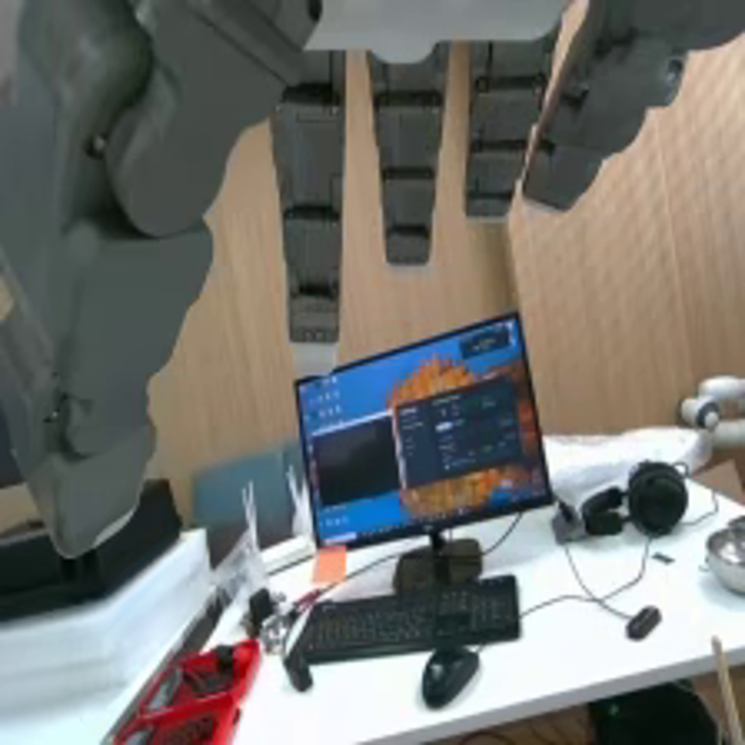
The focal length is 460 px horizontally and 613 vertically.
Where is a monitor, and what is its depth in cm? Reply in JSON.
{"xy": [434, 437], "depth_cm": 105.3}
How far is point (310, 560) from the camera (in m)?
1.335
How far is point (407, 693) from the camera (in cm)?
73.8
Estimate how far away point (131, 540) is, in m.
1.095
